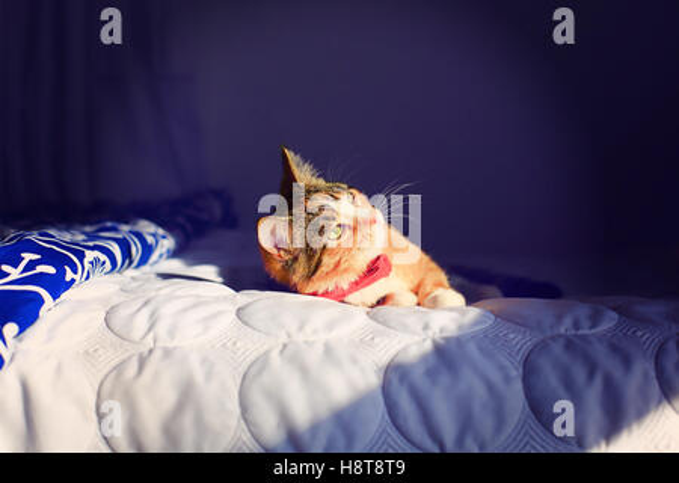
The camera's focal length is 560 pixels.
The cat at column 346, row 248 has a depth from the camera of 0.473 m.
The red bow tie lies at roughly 0.478 m from the camera.
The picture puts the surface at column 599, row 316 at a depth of 0.402 m.
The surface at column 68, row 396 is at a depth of 0.359 m.
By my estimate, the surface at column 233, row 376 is 0.363 m from the camera.
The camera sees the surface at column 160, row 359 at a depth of 0.369 m.
